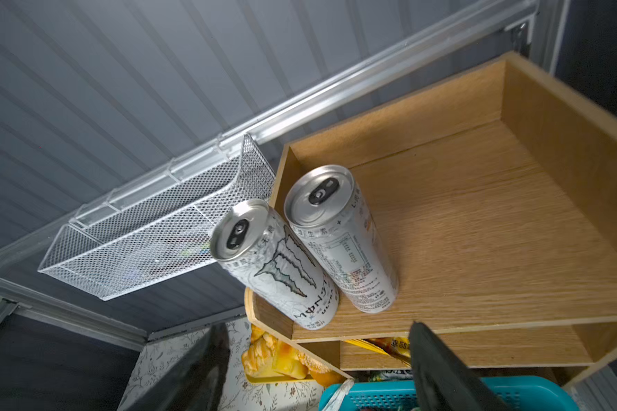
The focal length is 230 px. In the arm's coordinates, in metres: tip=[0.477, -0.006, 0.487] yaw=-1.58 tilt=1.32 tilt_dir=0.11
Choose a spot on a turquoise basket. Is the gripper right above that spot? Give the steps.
Turquoise basket: pixel (534, 395)
Where the gripper would land: (394, 403)
Error right in the picture ≈ 0.151 m
Error up in the picture ≈ 0.028 m
Picture right, in the arm's axes = (cos(yaw), sin(yaw)) = (cos(-1.58), sin(-1.58)) = (-0.009, -1.000)
Picture up, in the arm's axes = (-sin(yaw), cos(yaw)) = (1.000, -0.009)
Move = error right · picture right + error up · picture up = 0.151 · (-0.009, -1.000) + 0.028 · (1.000, -0.009) = (0.027, -0.151) m
Goal = tip + move = (0.477, -0.006) + (0.027, -0.151) = (0.504, -0.157) m
Length of the move = √(0.027² + (-0.151)²) = 0.153 m
Lined up (within 0.02 m)? 0.153 ≥ 0.02, so no
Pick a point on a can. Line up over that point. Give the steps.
Can: pixel (257, 248)
Where the gripper would land: (394, 403)
Error right in the picture ≈ -0.052 m
Error up in the picture ≈ 0.066 m
Picture right, in the arm's axes = (cos(yaw), sin(yaw)) = (cos(-1.58), sin(-1.58)) = (-0.009, -1.000)
Picture up, in the arm's axes = (-sin(yaw), cos(yaw)) = (1.000, -0.009)
Move = error right · picture right + error up · picture up = -0.052 · (-0.009, -1.000) + 0.066 · (1.000, -0.009) = (0.066, 0.051) m
Goal = tip + move = (0.477, -0.006) + (0.066, 0.051) = (0.543, 0.045) m
Length of the move = √(0.066² + 0.051²) = 0.083 m
Lined up to begin with (within 0.02 m)? 0.083 ≥ 0.02, so no
